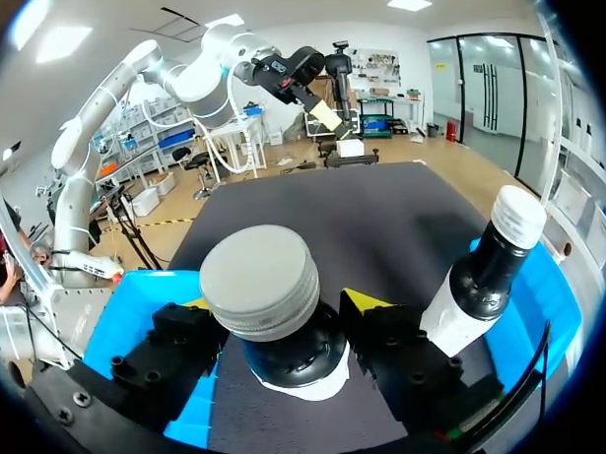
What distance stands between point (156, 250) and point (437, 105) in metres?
5.600

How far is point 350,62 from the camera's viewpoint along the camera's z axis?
1778mm

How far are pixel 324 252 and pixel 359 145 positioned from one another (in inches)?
88.60

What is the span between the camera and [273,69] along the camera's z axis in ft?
0.866

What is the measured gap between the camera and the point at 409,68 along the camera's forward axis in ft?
9.982

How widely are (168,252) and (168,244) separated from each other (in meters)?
0.120

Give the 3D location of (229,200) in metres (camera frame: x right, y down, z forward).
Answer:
(-0.193, -0.069, 0.520)

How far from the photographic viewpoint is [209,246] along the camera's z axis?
38.0 centimetres

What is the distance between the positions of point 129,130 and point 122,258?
3.679 m

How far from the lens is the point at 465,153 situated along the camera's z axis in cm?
264.0

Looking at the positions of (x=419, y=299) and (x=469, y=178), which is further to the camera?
(x=469, y=178)

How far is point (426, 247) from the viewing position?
31.3cm

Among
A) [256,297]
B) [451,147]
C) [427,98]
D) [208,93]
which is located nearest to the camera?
[256,297]

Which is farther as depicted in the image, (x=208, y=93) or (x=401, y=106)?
(x=401, y=106)

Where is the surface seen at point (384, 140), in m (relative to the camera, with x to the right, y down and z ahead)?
(1.465, -1.524, 3.277)

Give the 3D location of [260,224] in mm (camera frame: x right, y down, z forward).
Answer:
(-87, -6, 423)

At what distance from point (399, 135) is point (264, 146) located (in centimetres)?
267.3

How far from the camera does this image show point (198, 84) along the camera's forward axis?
0.293 meters

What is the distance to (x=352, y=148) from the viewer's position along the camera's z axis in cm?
226.6

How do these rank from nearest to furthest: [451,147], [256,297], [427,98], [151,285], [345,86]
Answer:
[256,297]
[151,285]
[345,86]
[451,147]
[427,98]

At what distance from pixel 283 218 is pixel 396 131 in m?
4.112

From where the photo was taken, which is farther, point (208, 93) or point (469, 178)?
point (469, 178)

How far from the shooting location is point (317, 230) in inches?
15.21
